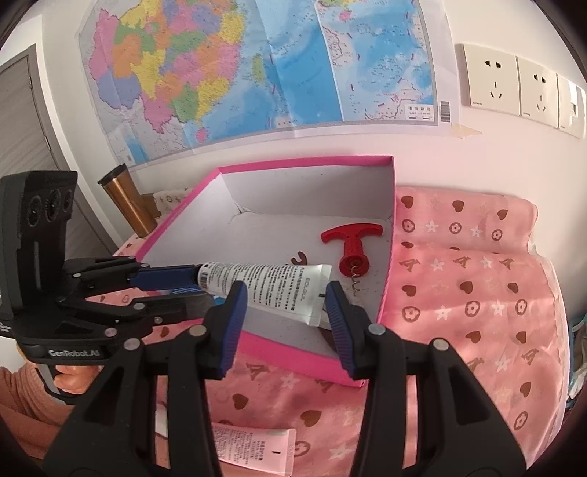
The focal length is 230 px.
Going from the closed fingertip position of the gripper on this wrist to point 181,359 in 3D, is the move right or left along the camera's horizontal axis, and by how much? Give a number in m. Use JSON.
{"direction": "left", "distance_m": 0.035}

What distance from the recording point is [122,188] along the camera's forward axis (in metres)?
0.43

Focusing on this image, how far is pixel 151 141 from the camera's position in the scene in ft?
1.56

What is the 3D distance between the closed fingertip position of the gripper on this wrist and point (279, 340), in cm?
13.5

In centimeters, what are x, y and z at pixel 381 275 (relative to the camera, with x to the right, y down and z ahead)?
(11.6, 5.4, 24.8)

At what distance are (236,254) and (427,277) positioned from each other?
0.917ft

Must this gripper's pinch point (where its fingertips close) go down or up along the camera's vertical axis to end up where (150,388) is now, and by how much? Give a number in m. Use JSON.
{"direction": "down", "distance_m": 0.020}

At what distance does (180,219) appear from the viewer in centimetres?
32.1

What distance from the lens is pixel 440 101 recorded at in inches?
7.72

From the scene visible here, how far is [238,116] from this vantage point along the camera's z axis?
34.0 cm

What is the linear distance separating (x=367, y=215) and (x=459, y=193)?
146mm

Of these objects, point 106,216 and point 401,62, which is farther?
point 106,216

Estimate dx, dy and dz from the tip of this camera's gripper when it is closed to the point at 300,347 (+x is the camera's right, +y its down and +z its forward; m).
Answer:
(0.015, 0.088, 0.089)

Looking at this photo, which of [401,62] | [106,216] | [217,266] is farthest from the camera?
[106,216]

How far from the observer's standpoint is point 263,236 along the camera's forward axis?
1.207 ft

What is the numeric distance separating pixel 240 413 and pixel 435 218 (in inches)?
13.55

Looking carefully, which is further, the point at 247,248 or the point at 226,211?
the point at 226,211

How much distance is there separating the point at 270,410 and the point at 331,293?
6.40 inches

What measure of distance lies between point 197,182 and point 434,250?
1.626 feet

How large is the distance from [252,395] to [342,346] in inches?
6.85

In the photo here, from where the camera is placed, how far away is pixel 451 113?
19.8cm

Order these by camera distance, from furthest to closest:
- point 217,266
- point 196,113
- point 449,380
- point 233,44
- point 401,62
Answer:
point 196,113, point 233,44, point 401,62, point 217,266, point 449,380

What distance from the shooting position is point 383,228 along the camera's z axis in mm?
301

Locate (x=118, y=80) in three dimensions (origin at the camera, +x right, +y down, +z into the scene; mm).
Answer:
(-442, -398, 374)

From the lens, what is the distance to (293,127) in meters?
0.32

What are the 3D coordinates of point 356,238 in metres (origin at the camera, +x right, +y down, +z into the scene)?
(0.092, 0.010, 0.280)
